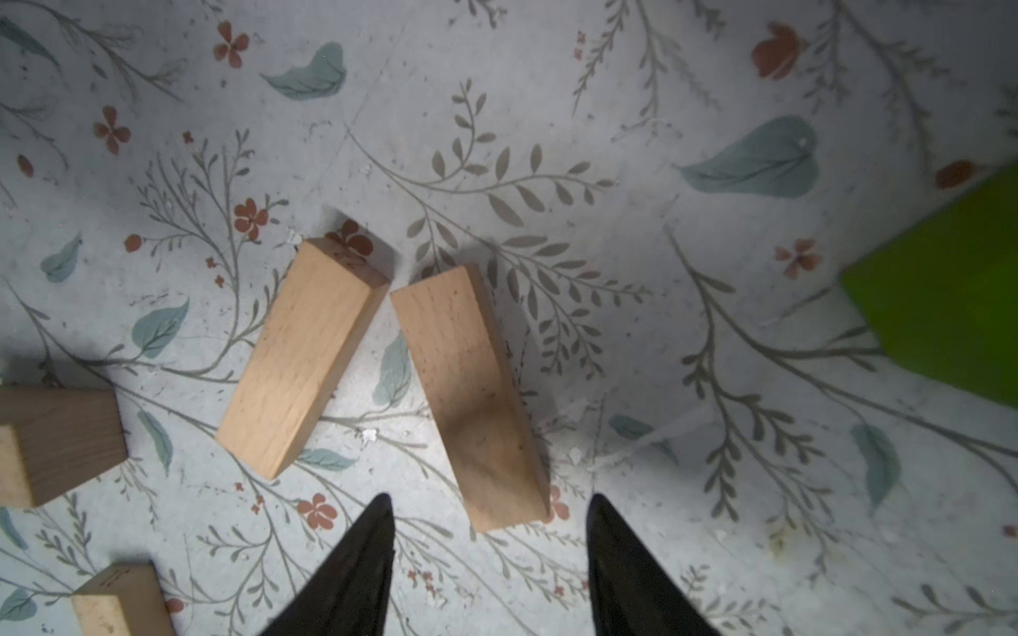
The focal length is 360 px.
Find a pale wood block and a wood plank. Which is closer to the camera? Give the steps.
Pale wood block: pixel (443, 308), depth ≈ 10.1 cm
Wood plank: pixel (69, 418), depth ≈ 13.0 cm
Comparison: 10.1 < 13.0
Closer to the camera: pale wood block
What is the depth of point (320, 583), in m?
0.064
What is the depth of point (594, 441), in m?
0.116
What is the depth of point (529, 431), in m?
0.115
